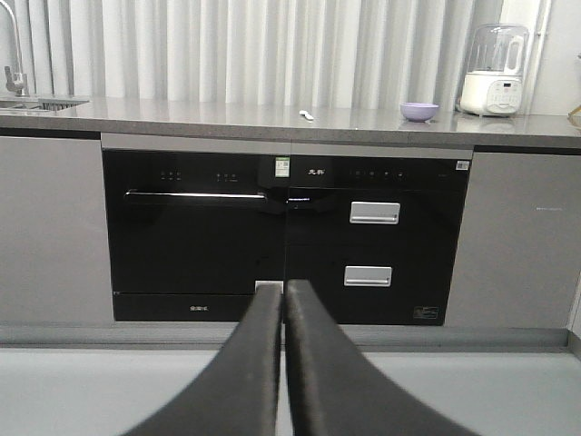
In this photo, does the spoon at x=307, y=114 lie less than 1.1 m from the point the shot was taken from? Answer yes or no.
no

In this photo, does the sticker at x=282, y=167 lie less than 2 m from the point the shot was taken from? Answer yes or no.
yes

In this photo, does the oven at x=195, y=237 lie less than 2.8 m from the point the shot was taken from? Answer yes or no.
yes

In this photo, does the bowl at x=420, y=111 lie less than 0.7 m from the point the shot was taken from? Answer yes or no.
no

